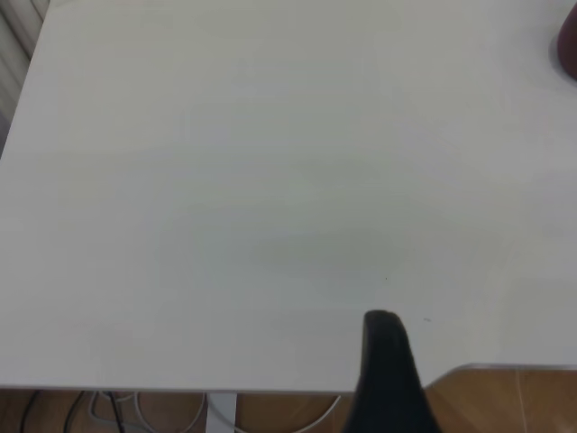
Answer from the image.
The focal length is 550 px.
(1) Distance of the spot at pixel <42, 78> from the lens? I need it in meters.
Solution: 0.609
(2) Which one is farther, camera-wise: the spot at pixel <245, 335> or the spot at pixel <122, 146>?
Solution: spot at pixel <122, 146>
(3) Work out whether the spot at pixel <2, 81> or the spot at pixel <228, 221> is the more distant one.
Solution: spot at pixel <2, 81>
